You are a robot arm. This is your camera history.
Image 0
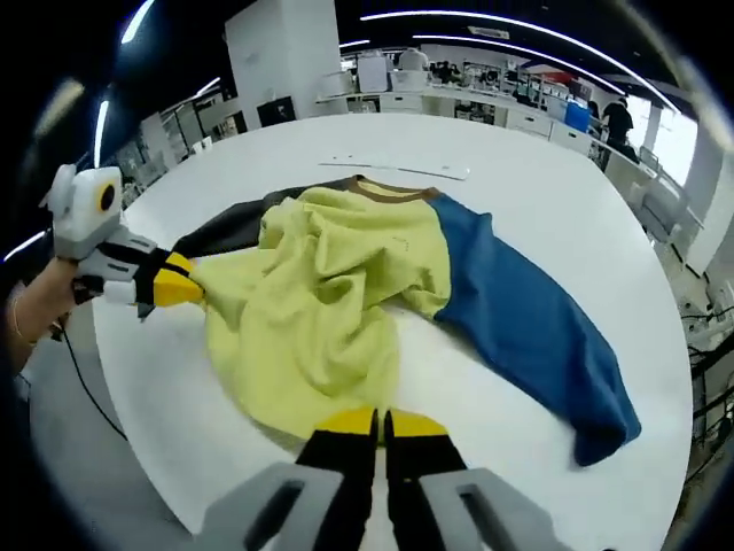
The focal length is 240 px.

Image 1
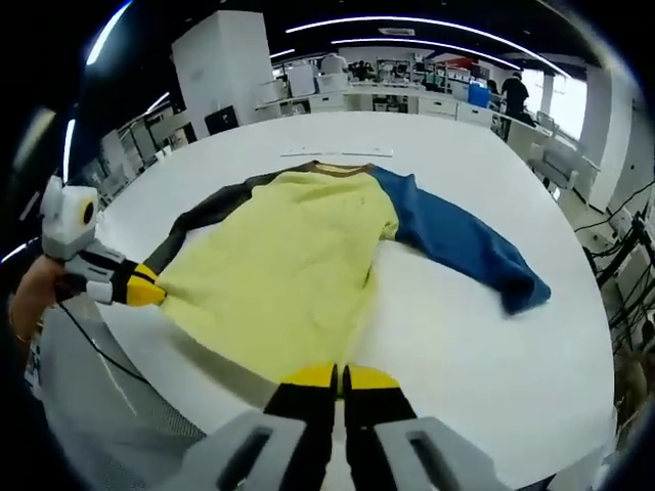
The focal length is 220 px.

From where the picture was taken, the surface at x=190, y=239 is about 13.0 inches away.
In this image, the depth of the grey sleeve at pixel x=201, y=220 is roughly 13.9 inches.
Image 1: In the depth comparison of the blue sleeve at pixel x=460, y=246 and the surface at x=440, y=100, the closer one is the blue sleeve at pixel x=460, y=246.
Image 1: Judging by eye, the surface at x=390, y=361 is 6.9 inches from the camera.
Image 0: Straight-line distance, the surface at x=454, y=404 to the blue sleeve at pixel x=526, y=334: 3.5 inches.
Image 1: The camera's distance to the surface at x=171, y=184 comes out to 23.0 inches.
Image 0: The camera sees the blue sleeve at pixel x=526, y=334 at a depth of 7.0 inches.
